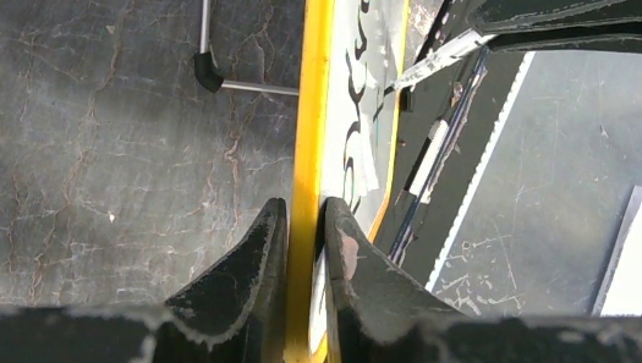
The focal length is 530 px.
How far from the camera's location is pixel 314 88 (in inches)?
4.79

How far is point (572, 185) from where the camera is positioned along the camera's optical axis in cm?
60.4

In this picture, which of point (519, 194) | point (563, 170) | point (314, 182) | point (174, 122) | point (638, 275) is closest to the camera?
point (314, 182)

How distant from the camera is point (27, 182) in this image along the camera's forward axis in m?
0.273

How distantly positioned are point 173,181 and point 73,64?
3.46 inches

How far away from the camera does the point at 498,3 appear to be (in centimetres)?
23.7

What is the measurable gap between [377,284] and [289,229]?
0.141 ft

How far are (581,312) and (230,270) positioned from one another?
26.96 inches

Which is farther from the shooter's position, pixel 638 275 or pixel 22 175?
pixel 638 275

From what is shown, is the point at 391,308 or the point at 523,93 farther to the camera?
the point at 523,93

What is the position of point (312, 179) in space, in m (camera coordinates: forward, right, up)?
(0.125, -0.002, 0.001)

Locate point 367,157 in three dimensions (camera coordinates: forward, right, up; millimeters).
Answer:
(215, 19, 10)

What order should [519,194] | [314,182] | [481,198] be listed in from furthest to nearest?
[519,194]
[481,198]
[314,182]

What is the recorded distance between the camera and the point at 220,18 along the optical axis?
0.318 metres

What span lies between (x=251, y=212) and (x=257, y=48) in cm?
10.9

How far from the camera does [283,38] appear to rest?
34.6 cm

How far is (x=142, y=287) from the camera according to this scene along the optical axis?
32.3 cm

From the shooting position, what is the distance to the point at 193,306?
79 millimetres

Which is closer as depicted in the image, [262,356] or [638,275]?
[262,356]

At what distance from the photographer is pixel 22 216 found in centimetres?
27.5

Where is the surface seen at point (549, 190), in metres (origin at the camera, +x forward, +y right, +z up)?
(0.575, 0.246, -0.008)

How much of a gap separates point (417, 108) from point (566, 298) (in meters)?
0.358

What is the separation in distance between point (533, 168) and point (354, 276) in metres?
0.507
